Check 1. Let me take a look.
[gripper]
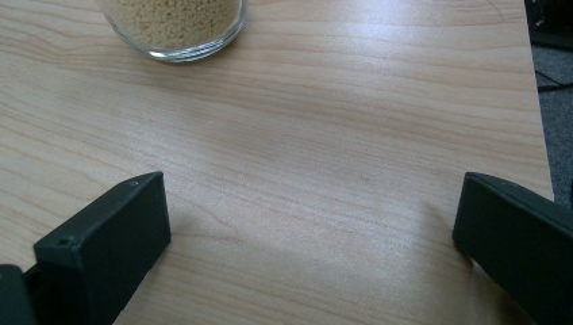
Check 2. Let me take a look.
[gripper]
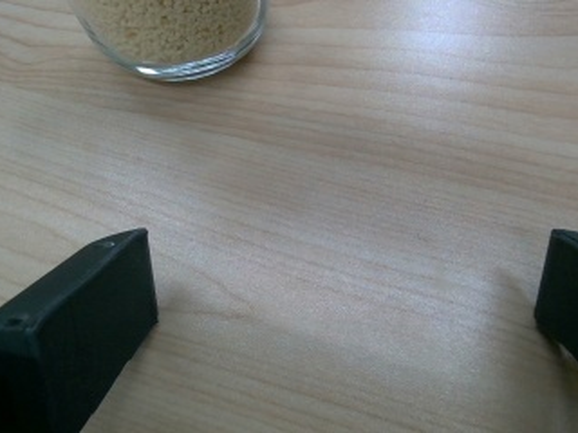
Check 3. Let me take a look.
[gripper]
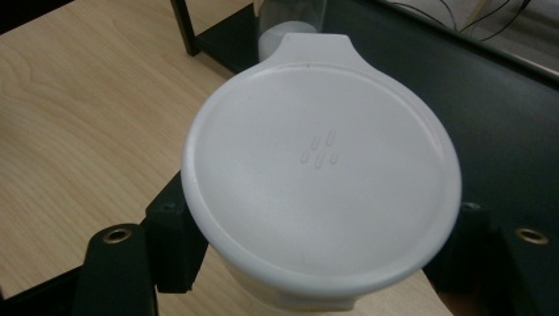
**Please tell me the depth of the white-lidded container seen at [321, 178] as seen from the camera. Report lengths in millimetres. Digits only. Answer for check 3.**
70

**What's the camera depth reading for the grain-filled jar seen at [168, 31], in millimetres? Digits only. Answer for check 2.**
109

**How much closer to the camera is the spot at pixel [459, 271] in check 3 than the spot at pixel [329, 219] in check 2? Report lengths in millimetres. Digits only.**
35

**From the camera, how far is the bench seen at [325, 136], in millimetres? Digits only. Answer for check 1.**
113

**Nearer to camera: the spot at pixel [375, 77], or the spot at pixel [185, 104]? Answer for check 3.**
spot at pixel [375, 77]

